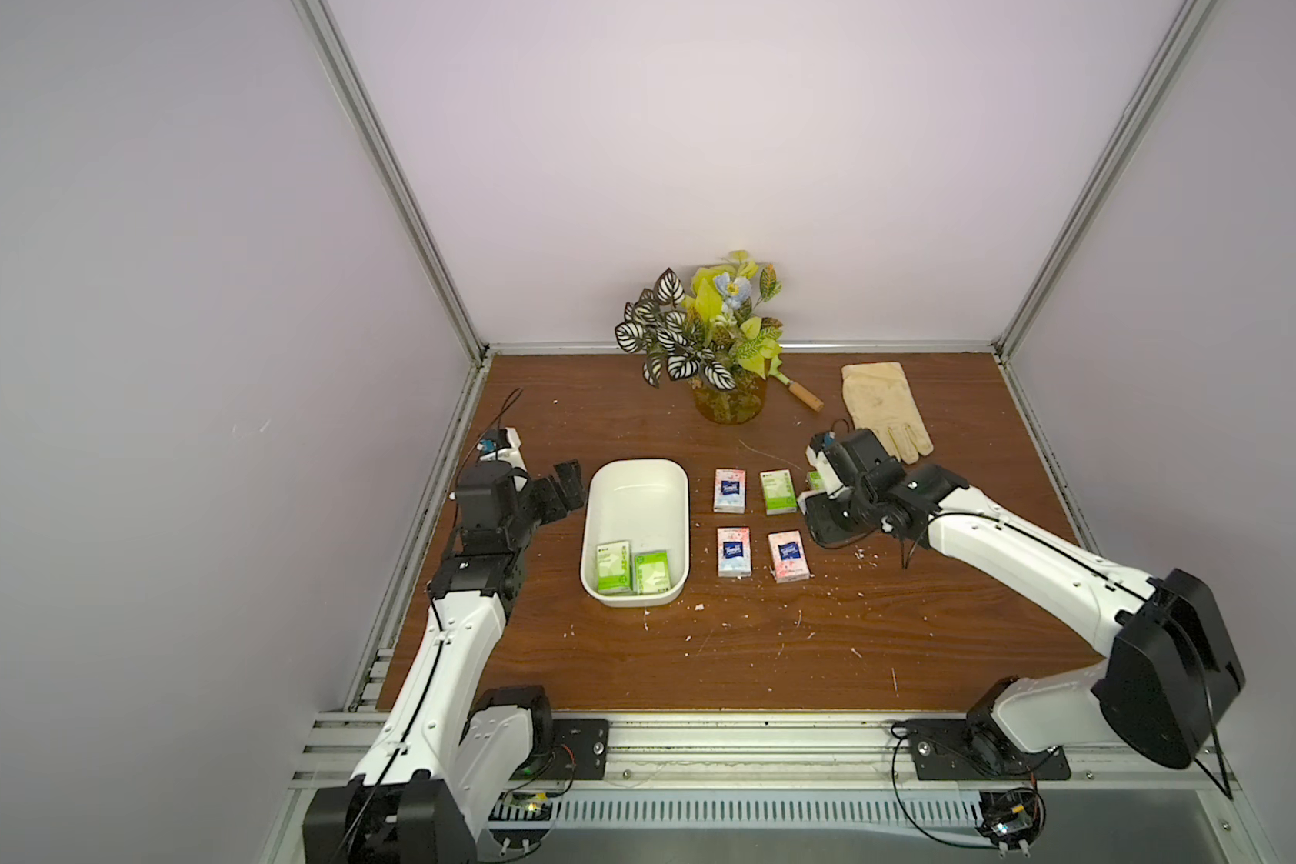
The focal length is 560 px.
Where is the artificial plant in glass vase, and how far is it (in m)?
(712, 332), 0.945 m
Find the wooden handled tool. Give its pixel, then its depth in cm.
(806, 398), 112.8 cm
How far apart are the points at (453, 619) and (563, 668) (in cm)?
35.1
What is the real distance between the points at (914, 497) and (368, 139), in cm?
96.0
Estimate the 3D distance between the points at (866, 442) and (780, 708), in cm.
41.7
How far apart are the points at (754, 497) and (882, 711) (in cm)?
37.4
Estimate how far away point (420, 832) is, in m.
0.390
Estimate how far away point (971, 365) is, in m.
1.221
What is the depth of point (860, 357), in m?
1.229
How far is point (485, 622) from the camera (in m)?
0.540
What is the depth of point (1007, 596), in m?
0.888
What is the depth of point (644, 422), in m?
1.105
